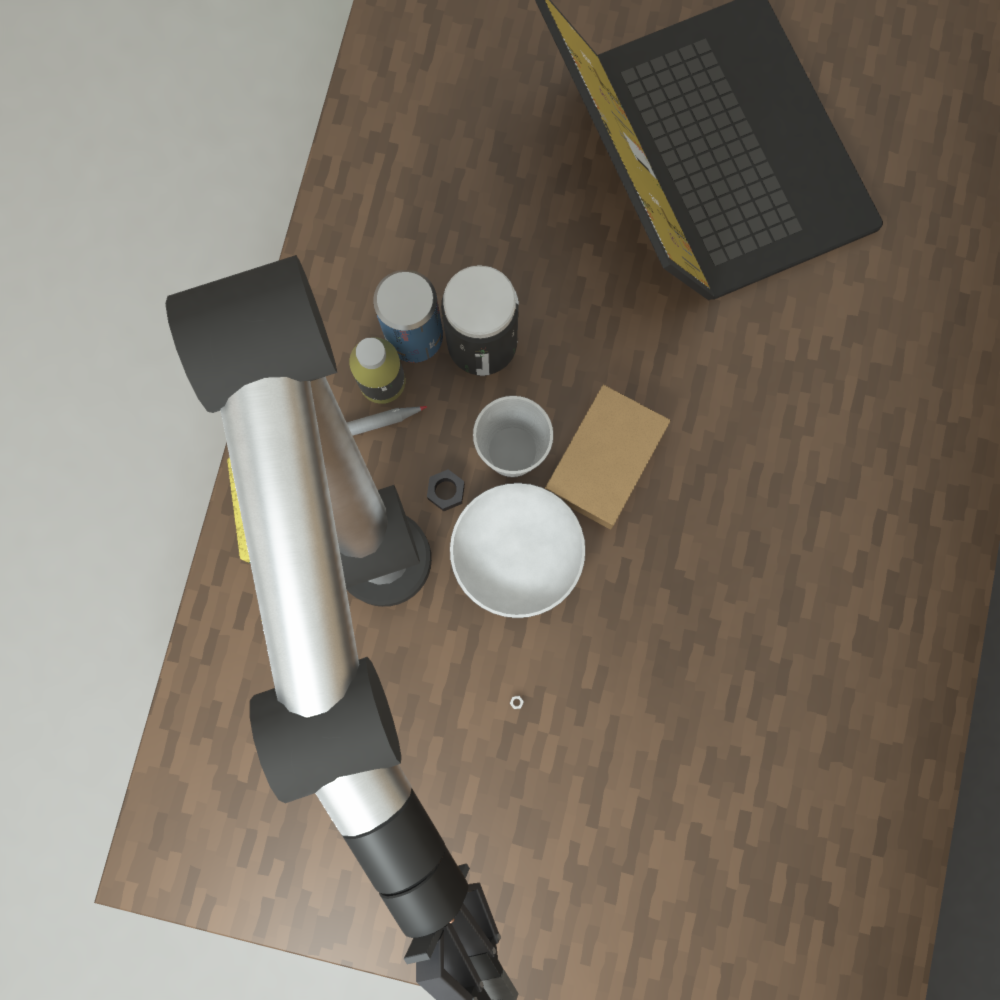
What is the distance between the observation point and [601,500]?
1.157 m

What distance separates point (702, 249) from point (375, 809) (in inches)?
30.24

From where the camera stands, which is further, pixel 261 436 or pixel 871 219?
pixel 871 219

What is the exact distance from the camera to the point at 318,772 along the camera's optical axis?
2.384 feet

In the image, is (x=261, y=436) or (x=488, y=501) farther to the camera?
(x=488, y=501)

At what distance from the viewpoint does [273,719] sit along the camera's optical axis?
0.727m

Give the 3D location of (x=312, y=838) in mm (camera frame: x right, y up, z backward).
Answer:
(-199, -359, -1132)

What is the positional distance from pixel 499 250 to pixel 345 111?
9.98 inches

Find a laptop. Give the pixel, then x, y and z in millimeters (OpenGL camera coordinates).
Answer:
(720, 145), at (258, 415, -1249)

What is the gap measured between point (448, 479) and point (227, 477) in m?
0.249

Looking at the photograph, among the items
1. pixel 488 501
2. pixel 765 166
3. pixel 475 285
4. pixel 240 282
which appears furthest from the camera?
pixel 765 166

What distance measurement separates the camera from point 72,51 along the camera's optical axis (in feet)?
6.656

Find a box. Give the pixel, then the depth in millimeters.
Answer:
(607, 456), 1165 millimeters

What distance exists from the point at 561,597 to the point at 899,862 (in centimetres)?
45.2

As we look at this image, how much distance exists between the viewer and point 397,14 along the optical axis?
129.1cm

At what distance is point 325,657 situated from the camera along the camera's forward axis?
718 millimetres

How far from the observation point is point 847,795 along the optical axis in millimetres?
1137

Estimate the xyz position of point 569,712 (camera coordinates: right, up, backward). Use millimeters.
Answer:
(75, -230, -1152)

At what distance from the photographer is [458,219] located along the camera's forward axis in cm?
124.7
